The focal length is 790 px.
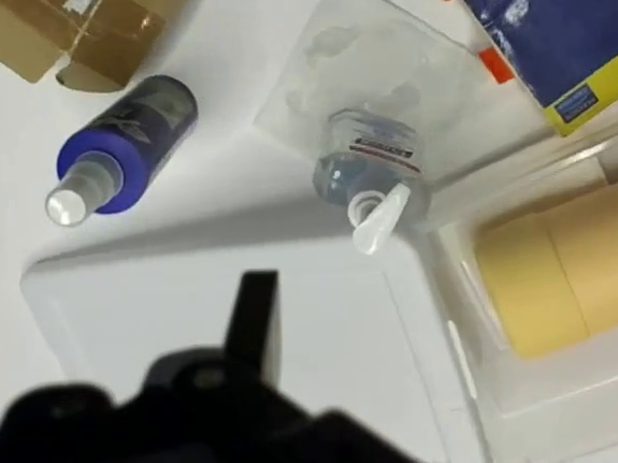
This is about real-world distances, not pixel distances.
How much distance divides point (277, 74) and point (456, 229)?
0.577 ft

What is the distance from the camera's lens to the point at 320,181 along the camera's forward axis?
0.462m

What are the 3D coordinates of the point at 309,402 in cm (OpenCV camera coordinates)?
(0.0, 11.7, 54.5)

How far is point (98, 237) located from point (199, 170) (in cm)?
9.9

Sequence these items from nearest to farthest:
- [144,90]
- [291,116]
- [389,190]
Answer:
[389,190] < [144,90] < [291,116]

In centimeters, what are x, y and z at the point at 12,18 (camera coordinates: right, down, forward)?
(-18.3, -13.2, 49.4)

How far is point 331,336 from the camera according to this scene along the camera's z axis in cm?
51.2

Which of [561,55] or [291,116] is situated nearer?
[561,55]

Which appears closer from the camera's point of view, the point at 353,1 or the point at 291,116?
the point at 353,1

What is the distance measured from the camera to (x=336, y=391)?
1.756 ft

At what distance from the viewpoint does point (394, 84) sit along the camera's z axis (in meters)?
0.545

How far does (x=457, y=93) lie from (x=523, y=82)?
0.183ft

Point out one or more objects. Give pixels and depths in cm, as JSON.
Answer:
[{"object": "white lid", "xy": [335, 341], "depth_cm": 51.3}, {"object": "soap dispenser", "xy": [375, 163], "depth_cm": 45.4}, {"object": "blue-violet spray bottle", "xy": [126, 143], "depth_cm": 43.4}]

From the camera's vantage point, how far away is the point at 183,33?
542 millimetres

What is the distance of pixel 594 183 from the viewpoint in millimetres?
558

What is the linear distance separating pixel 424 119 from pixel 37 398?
0.471 meters

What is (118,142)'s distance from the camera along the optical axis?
1.421ft

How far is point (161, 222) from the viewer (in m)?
0.601
